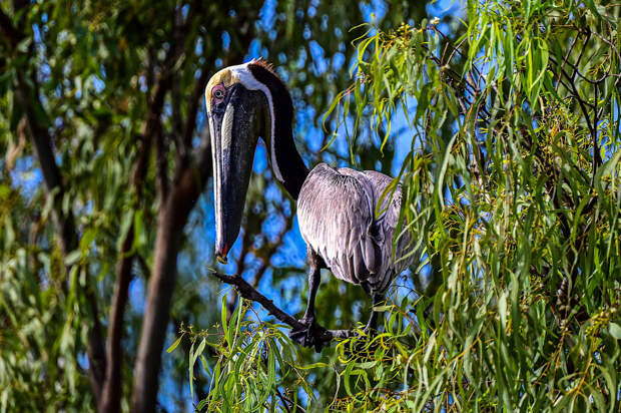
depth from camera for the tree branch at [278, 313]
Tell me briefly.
Close to 238 centimetres.
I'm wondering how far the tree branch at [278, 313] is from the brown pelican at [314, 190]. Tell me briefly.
They're about 25 centimetres apart.
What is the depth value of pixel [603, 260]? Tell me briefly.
Roughly 213 centimetres.
